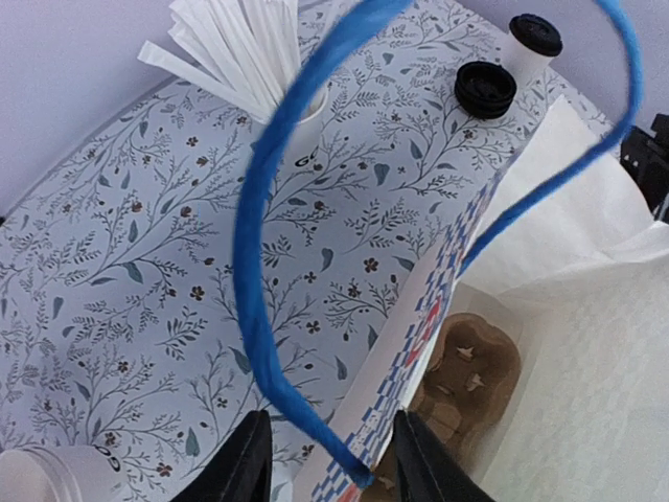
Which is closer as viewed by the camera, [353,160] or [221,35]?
[221,35]

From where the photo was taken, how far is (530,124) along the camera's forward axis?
0.477m

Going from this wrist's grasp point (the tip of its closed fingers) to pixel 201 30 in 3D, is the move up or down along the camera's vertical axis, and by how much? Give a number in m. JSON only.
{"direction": "up", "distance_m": 0.229}

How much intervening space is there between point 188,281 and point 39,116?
0.350 metres

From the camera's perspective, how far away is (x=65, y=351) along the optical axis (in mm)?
347

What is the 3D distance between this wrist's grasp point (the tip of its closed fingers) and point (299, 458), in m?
0.283

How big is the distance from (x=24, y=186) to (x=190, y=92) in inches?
12.65

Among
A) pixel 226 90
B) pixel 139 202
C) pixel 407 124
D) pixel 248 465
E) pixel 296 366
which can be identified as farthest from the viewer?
pixel 407 124

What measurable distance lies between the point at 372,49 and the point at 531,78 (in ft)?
0.863

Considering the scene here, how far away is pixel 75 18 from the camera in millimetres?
317

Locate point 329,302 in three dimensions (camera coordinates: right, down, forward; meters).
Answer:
(-0.002, 0.061, 0.379)

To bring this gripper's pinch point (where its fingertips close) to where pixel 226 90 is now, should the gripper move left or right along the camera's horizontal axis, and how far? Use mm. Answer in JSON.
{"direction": "left", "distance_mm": 90}

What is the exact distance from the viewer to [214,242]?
15.77 inches

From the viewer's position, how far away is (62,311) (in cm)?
36.5

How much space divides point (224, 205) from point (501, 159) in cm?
37.5

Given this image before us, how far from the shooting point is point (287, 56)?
31.1 cm

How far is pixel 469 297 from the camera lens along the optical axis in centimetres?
36.6

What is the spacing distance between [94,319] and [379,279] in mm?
348

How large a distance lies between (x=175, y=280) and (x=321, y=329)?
0.581 ft

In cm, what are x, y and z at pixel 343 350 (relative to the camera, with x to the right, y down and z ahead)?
(1.2, 10.9, 36.2)

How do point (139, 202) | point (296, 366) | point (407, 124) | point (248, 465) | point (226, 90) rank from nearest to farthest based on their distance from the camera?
point (248, 465) < point (226, 90) < point (296, 366) < point (139, 202) < point (407, 124)

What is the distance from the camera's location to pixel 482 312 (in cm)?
36.4

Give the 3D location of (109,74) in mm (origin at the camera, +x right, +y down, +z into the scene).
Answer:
(-335, -258, 423)

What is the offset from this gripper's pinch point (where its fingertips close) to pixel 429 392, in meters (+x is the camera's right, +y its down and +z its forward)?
(0.093, 0.088, 0.218)

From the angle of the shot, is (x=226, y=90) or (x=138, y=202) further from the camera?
(x=138, y=202)

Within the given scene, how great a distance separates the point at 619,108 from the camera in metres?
0.506

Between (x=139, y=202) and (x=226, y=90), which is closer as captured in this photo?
(x=226, y=90)
